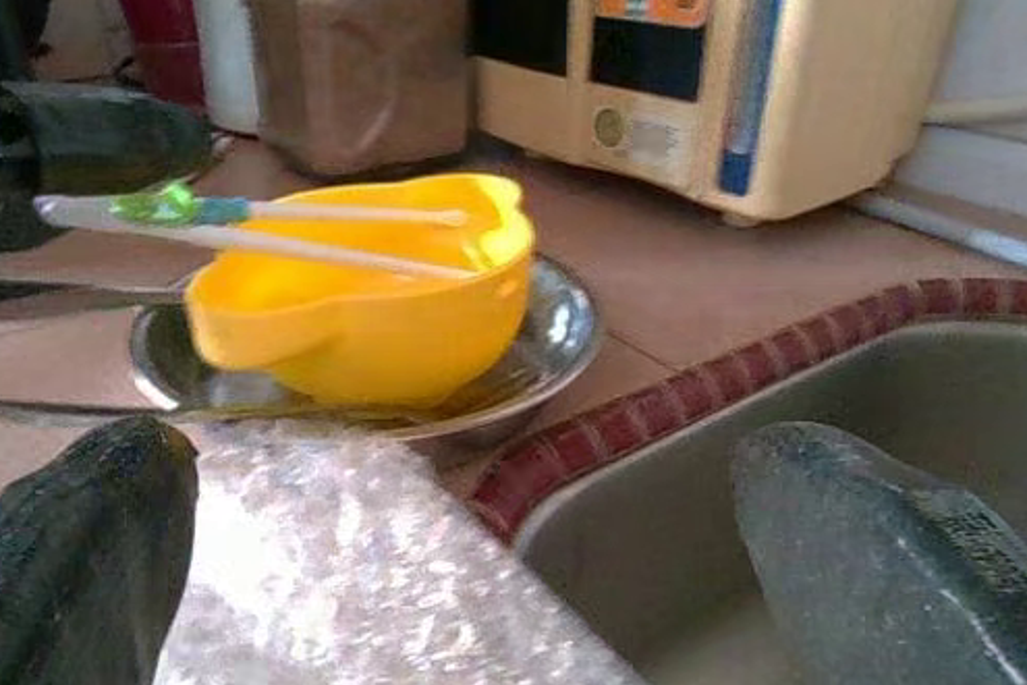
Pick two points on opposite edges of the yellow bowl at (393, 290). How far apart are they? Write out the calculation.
Real size: about 10.7 cm
Edges: (187, 290), (528, 290)
Size in pixels = 528 - 187 = 341 px
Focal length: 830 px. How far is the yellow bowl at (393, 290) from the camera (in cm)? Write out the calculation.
Distance from the camera = focal length * real size / size in pixels = 830 * 10.7 / 341 = 26.0 cm
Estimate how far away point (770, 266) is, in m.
0.390
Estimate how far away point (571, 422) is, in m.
0.289
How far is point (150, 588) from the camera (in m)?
0.083
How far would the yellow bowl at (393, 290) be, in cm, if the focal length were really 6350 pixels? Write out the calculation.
Distance from the camera = focal length * real size / size in pixels = 6350 * 10.7 / 341 = 199.3 cm
